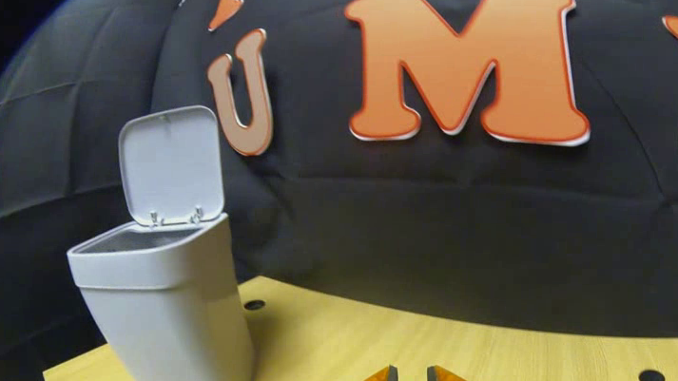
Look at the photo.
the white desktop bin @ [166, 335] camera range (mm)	269
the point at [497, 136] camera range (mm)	364
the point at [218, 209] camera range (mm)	431
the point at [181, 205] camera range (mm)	438
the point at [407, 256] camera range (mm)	508
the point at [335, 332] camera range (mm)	504
